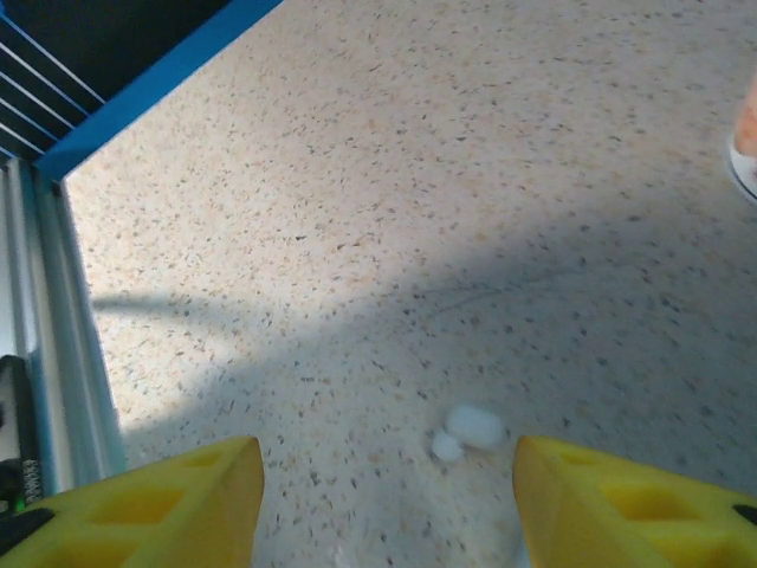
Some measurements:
Is the loose bud at x=467, y=433 right of the gripper or left of it? Format: JSON
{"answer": "right"}
Forward gap along the tool axis between gripper tips and the loose bud at x=467, y=433? Answer in cm. Format: JSON
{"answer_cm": 6.0}
